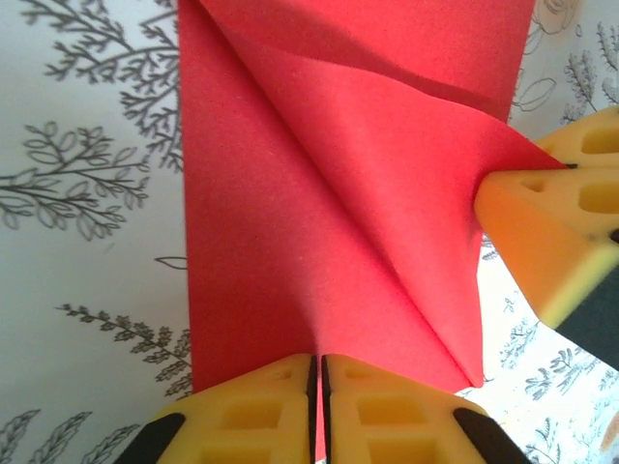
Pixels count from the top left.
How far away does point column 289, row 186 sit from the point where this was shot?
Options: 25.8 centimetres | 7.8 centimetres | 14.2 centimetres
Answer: 7.8 centimetres
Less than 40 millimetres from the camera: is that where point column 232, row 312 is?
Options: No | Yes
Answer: No
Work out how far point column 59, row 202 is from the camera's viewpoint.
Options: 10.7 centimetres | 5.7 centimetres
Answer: 5.7 centimetres
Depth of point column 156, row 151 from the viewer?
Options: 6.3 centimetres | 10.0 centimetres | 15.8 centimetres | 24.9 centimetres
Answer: 6.3 centimetres
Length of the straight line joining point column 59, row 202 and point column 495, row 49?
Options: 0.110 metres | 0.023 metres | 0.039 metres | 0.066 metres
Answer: 0.110 metres
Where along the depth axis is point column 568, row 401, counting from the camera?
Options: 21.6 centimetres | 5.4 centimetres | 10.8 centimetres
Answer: 21.6 centimetres
